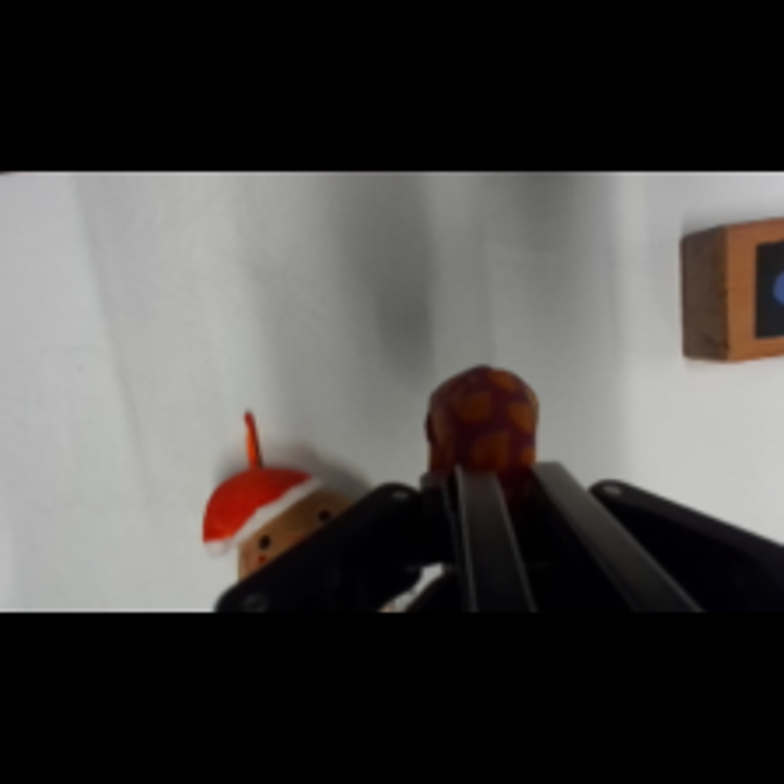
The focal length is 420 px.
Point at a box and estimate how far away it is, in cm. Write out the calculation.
Pixel: (733, 288)
Edges: (731, 225), (731, 362)
Size in the image = 362 − 225 = 137 px
Real size ≈ 8.6 cm
Distance from the camera = focal length × real size ÷ size in the image = 420 × 8.6 ÷ 137 = 26.4 cm
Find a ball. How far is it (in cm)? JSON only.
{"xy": [481, 421], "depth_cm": 12.6}
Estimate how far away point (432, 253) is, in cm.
29.6
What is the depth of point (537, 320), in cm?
30.5
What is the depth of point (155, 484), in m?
0.307
